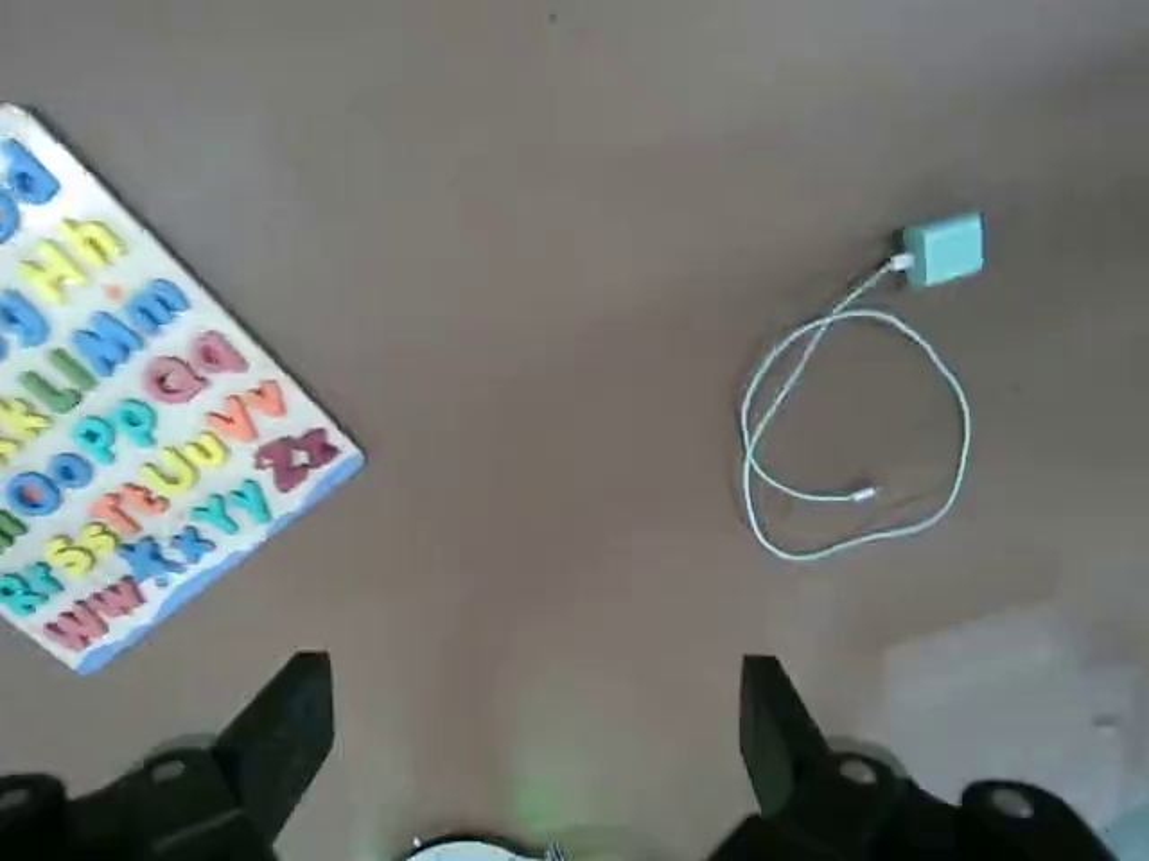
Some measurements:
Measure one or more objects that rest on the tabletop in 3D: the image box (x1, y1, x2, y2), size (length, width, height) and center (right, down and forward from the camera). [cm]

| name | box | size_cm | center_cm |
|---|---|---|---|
| white charger with cable | [740, 213, 984, 561] | [25.0, 16.4, 2.6] | [21.1, -2.9, 52.7] |

